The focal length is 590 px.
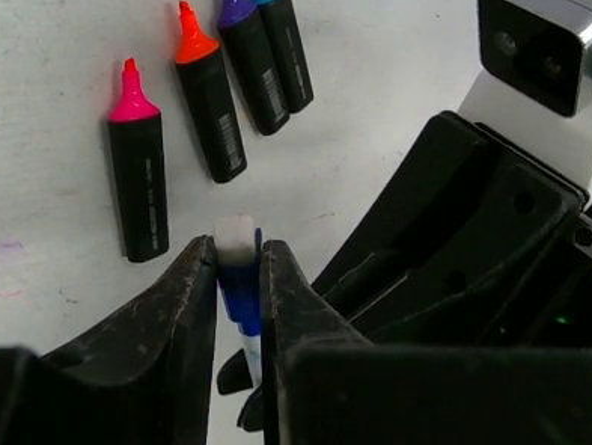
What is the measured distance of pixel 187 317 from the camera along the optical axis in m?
0.095

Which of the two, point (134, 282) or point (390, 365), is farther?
point (134, 282)

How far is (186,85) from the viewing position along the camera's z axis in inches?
11.62

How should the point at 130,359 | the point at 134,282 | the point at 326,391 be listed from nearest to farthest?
the point at 326,391 < the point at 130,359 < the point at 134,282

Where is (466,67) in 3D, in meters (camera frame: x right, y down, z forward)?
(0.160, -0.146, 0.557)

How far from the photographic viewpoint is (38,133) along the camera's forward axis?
247 millimetres

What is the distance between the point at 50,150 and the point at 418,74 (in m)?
0.330

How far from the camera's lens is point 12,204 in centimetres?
24.5

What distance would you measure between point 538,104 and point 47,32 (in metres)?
0.197

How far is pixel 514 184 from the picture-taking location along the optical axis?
193mm

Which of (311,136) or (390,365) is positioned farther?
(311,136)

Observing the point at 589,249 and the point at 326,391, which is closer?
the point at 326,391

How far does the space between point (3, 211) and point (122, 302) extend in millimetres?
83

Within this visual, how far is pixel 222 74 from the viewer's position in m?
0.301

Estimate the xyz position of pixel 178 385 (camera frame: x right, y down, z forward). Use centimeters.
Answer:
(-1.7, 2.3, 8.6)

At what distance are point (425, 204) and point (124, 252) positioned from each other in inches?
6.32

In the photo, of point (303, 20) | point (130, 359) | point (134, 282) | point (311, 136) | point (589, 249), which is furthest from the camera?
point (311, 136)

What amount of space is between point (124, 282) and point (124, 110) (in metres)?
0.089

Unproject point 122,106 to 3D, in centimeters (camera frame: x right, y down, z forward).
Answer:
(-8.0, -5.4, 26.7)

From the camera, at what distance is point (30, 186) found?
0.250m

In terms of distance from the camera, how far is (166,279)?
0.112 meters

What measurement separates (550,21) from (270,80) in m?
0.184

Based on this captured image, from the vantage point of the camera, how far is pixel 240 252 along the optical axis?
0.459 ft
